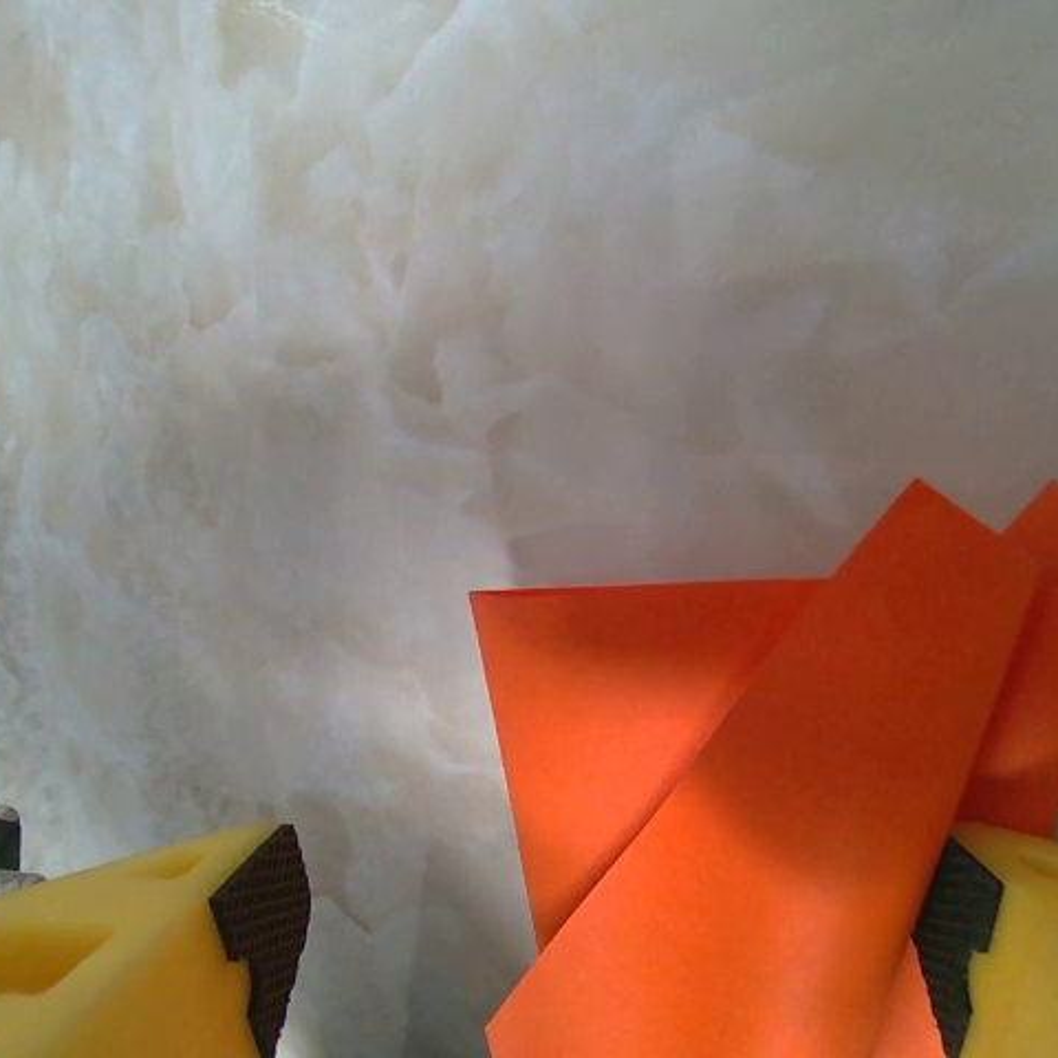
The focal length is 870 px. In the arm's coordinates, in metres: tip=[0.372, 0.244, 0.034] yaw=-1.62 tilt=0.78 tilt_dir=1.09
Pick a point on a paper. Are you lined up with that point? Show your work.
Paper: pixel (783, 816)
Spot straight below the gripper: (660, 837)
Offset right in the image ≈ 0.015 m
Offset up in the image ≈ 0.007 m
Image right, in the arm's axes = (cos(yaw), sin(yaw)) = (cos(-1.62), sin(-1.62)) = (-0.049, -0.999)
Image up, in the arm's axes = (-sin(yaw), cos(yaw)) = (0.999, -0.049)
Move = offset right · image right + offset up · image up = 0.015 · (-0.049, -0.999) + 0.007 · (0.999, -0.049) = (0.006, -0.015) m
Goal = tip + move = (0.372, 0.244) + (0.006, -0.015) = (0.378, 0.229) m
Length of the move = √(0.006² + (-0.015)²) = 0.016 m
Lined up (within 0.02 m)? 0.016 < 0.02, so yes
